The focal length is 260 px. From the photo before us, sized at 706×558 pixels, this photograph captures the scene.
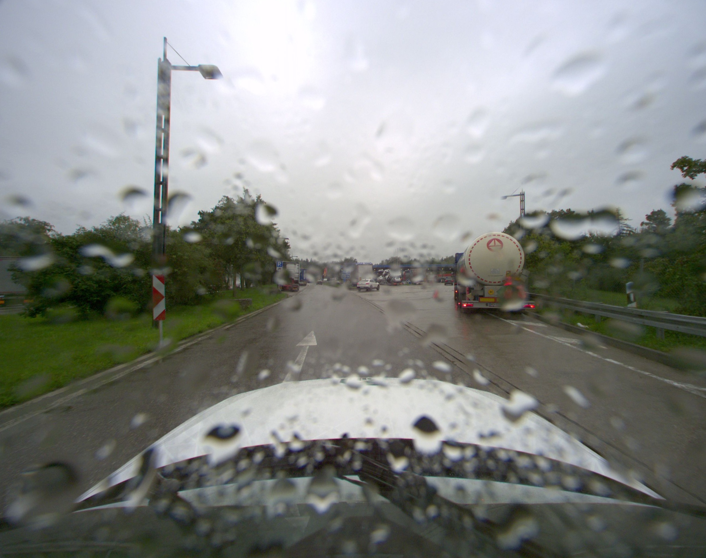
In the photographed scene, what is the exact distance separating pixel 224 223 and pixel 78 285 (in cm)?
1093

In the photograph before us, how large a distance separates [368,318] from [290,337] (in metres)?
3.95

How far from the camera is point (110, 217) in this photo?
11761 millimetres

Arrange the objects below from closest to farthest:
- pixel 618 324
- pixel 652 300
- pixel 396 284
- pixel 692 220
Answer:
pixel 652 300
pixel 618 324
pixel 692 220
pixel 396 284

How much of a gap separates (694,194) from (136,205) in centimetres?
1495

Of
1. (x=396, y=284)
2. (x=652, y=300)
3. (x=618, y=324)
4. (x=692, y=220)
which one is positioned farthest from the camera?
(x=396, y=284)

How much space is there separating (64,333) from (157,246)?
18.3 ft

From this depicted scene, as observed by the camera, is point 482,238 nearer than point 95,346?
No

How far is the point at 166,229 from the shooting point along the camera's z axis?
12.3 meters

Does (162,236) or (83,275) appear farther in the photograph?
(162,236)

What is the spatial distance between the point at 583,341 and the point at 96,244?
16.3 metres

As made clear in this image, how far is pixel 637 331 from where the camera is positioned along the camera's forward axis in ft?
20.2

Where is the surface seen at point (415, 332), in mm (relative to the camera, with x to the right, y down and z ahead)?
(1653, 1541, 7535)

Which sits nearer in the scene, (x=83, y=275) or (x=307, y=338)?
(x=307, y=338)

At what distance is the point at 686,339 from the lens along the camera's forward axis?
5.27m

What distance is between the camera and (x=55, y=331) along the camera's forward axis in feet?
25.6

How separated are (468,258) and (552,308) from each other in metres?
4.52

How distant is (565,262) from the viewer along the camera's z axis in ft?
105

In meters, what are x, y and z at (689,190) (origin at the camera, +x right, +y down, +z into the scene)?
(10.07, -2.61, 8.01)

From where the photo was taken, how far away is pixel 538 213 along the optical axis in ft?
126

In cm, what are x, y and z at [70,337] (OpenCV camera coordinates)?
(-761, 158, 699)

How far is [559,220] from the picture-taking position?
42045 millimetres

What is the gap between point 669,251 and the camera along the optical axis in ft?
18.0
